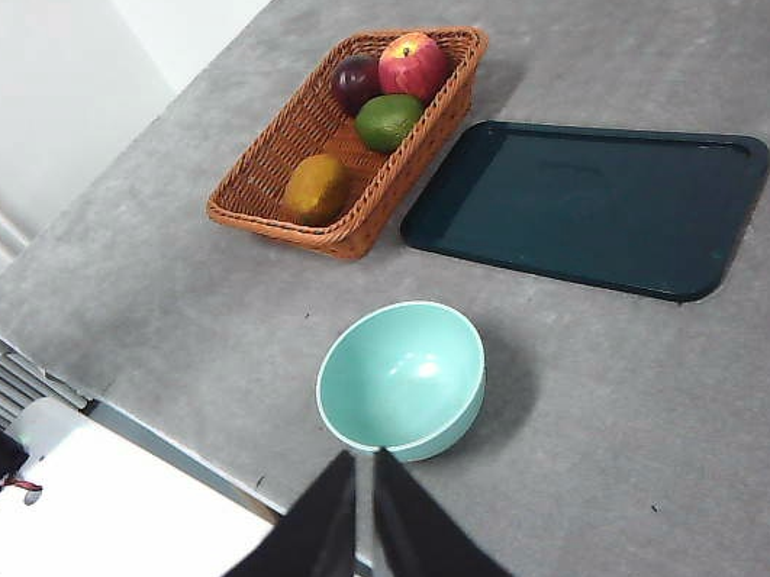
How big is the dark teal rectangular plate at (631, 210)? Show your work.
Actual span: about 26.9 cm
Edges: (416, 201), (748, 220)
Span in pixels = sqrt((748 - 416)^2 + (220 - 201)^2) = 333 px
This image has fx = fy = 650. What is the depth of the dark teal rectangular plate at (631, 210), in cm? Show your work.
Depth = focal length * actual span / span in pixels = 650 * 26.9 / 333 = 52.5 cm
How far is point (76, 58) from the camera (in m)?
1.475
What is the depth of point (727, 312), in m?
0.436
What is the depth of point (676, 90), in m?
0.579
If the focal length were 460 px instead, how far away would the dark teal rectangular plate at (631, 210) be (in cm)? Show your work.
Depth = focal length * actual span / span in pixels = 460 * 26.9 / 333 = 37.2 cm
